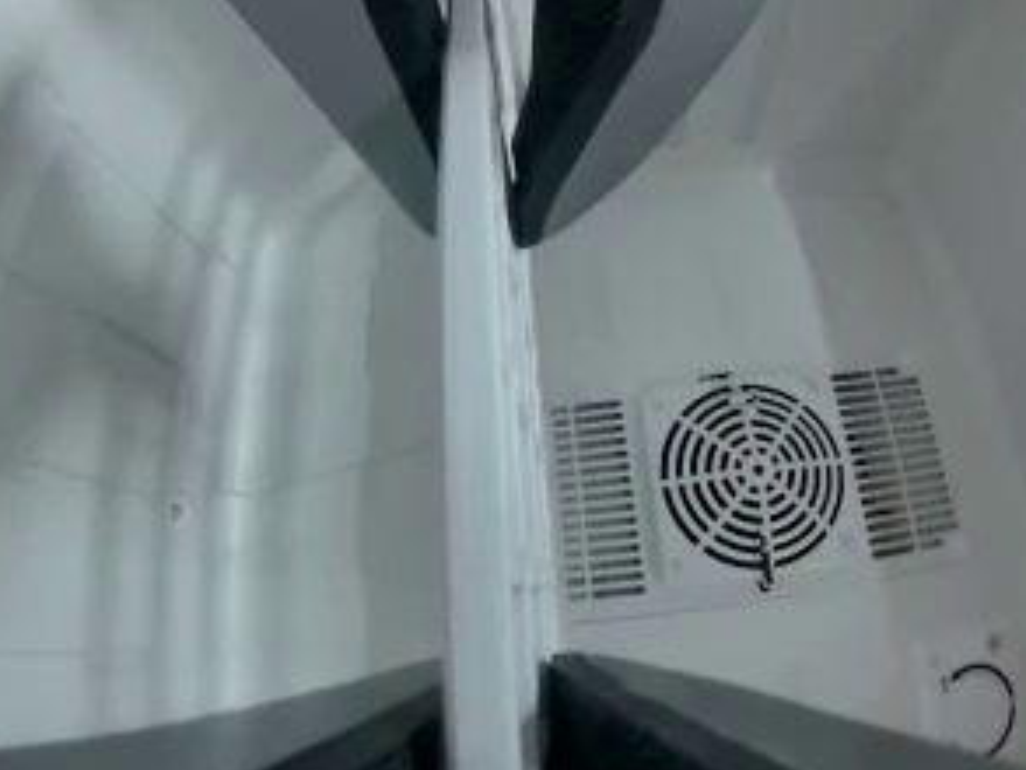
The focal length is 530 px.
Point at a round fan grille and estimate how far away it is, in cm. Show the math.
Location: (751, 463)
Opposite edges: (685, 410), (819, 544)
Apparent size = √((819 - 685)² + (544 - 410)²) = 190 px
True size ≈ 8.7 cm
Depth = focal length · true size / apparent size = 530 · 8.7 / 190 = 24.3 cm
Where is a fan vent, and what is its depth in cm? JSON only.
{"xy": [884, 407], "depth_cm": 23.0}
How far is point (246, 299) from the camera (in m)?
0.28
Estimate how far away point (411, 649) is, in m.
0.22
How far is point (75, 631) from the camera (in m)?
0.16
